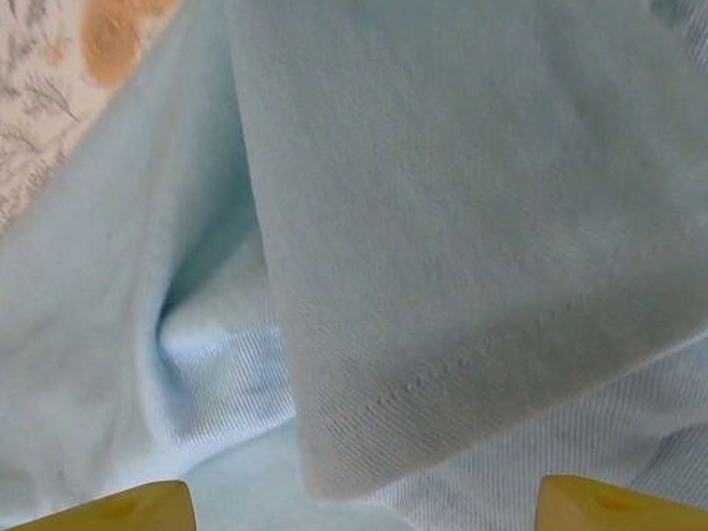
Prompt: Which one is less deep in the scene, the point at (158, 223) or the point at (84, 300)? Reply in plain English.
Response: Between the point at (158, 223) and the point at (84, 300), the one more in the foreground is the point at (158, 223).

Prompt: whether the point at (550, 522) is farther from the viewer than the point at (44, 484)
(Y/N)
Response: N

Prompt: From this vantage point, how far off is the point at (480, 310)? Reply in plain English.
Response: The camera sees the point at (480, 310) at a depth of 11.9 centimetres.

Prompt: what depth is the point at (126, 0) at
Reply in plain English.
Response: The point at (126, 0) has a depth from the camera of 26.2 centimetres.

Prompt: Judging from the image, how far is the point at (44, 484) from the point at (126, 0)? Reply in plain English.
Response: distance from the point at (44, 484) to the point at (126, 0) is roughly 26.4 centimetres

Prompt: Could you tell me how far apart the point at (480, 310) and the point at (665, 519) really are? Reply in plain English.
Response: Going straight from the point at (480, 310) to the point at (665, 519) covers 5.5 centimetres.

Prompt: Give me the range from the camera to the point at (665, 519). Reply in plain English.
Response: In camera coordinates, the point at (665, 519) has a depth of 7.2 centimetres.

Prompt: How far would I have to move to get from the point at (550, 522) to the point at (84, 300) in a straight line? Reply in plain English.
Response: Measured point to point, the point at (550, 522) and the point at (84, 300) are 27.3 centimetres apart.

